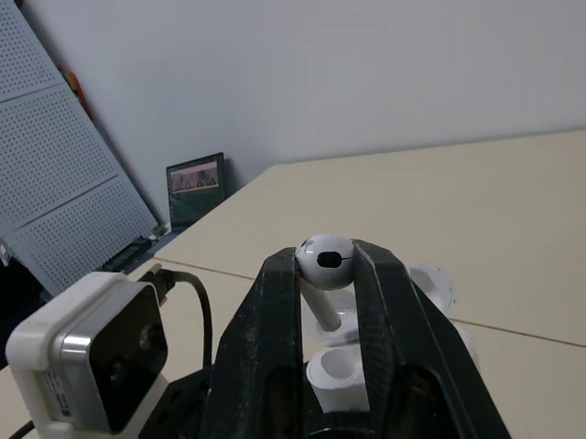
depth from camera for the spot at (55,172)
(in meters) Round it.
1.19 m
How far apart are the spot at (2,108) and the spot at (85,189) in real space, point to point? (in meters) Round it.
0.33 m
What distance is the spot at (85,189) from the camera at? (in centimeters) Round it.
126 cm
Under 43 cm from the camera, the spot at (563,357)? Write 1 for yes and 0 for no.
1
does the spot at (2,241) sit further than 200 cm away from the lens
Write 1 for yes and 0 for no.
0
